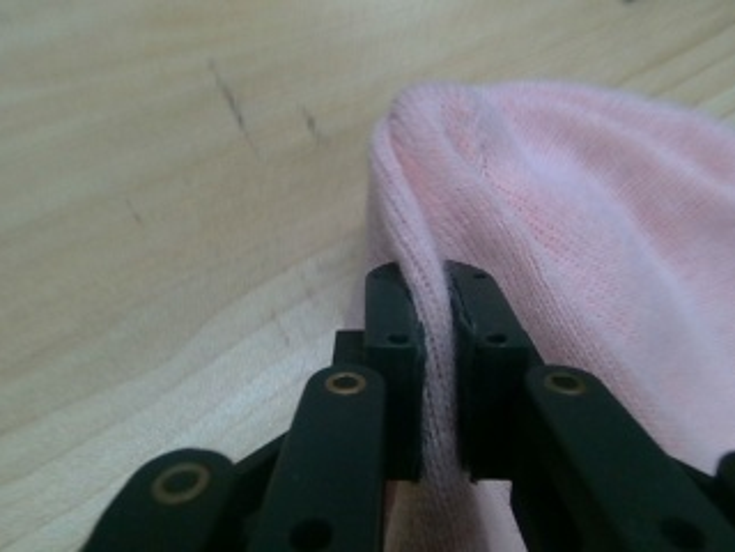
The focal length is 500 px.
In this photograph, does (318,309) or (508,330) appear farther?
(318,309)

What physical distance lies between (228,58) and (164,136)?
0.037m

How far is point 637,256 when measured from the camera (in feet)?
0.479

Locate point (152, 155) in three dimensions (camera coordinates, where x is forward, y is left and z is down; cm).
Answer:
(15.8, 6.8, -3.8)

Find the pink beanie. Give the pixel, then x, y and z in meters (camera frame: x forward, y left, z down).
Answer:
(625,263), at (0.141, -0.074, -0.004)

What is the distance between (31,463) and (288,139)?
0.116 metres

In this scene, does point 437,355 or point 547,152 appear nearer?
point 437,355

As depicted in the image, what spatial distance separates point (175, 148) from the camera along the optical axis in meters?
0.159

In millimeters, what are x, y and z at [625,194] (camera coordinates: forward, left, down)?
(160, -84, -27)

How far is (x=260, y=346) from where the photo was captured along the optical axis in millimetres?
141

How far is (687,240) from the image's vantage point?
0.158m

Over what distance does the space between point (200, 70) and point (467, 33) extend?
0.316 ft

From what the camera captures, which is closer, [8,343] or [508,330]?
[508,330]

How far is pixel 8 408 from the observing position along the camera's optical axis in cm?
13.2

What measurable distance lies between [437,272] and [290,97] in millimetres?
100

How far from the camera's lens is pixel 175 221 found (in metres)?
0.151

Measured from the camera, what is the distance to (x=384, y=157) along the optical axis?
0.122 metres

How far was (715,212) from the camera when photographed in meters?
0.159
